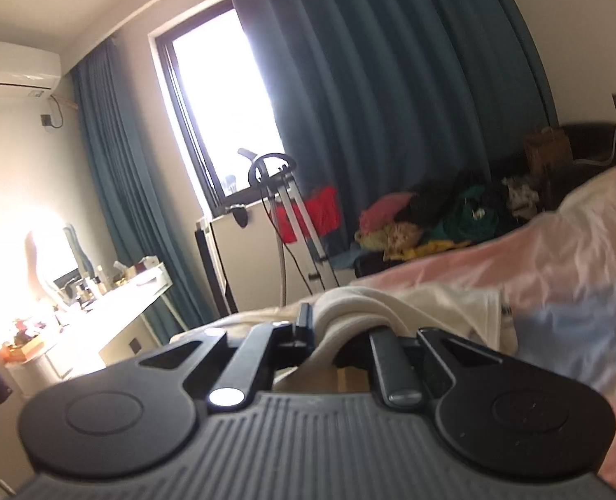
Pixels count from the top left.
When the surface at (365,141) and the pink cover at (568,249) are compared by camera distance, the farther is the surface at (365,141).
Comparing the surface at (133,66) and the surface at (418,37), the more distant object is the surface at (133,66).
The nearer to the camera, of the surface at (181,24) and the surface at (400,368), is the surface at (400,368).
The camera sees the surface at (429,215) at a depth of 1.29m.
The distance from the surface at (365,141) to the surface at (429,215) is 0.62m.
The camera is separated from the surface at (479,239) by 1.11m.
